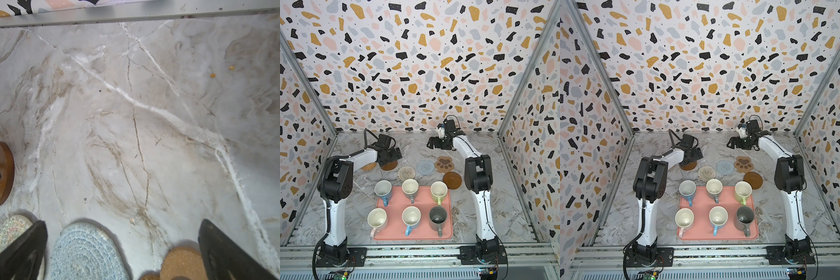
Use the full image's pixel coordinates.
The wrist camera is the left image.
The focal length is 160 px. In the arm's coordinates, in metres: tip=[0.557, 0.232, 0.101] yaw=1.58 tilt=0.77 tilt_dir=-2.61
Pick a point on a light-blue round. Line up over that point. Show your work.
Light-blue round: pixel (86, 252)
Spot straight below the gripper: (153, 203)
Gap right in the picture ≈ -0.080 m
Gap up in the picture ≈ -0.055 m
Picture right, in the arm's axes = (cos(yaw), sin(yaw)) = (cos(1.58), sin(1.58)) = (-0.009, 1.000)
Picture up, in the arm's axes = (-sin(yaw), cos(yaw)) = (-1.000, -0.009)
Move = gap right × picture right + gap up × picture up = -0.080 × (-0.009, 1.000) + (-0.055) × (-1.000, -0.009) = (0.056, -0.080) m
Target = tip + move = (0.557, 0.232) + (0.056, -0.080) = (0.613, 0.152) m
Distance to move = √(0.056² + (-0.080)²) = 0.098 m
Lined up to begin with (within 0.02 m)? 0.098 ≥ 0.02, so no
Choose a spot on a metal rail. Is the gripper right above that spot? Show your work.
Metal rail: pixel (144, 17)
Spot straight below the gripper: (153, 203)
Gap right in the picture ≈ -0.001 m
Gap up in the picture ≈ 0.208 m
Picture right, in the arm's axes = (cos(yaw), sin(yaw)) = (cos(1.58), sin(1.58)) = (-0.009, 1.000)
Picture up, in the arm's axes = (-sin(yaw), cos(yaw)) = (-1.000, -0.009)
Move = gap right × picture right + gap up × picture up = -0.001 × (-0.009, 1.000) + 0.208 × (-1.000, -0.009) = (-0.208, -0.003) m
Target = tip + move = (0.557, 0.232) + (-0.208, -0.003) = (0.349, 0.229) m
Distance to move = √((-0.208)² + (-0.003)²) = 0.208 m
Lined up (within 0.02 m)? 0.208 ≥ 0.02, so no
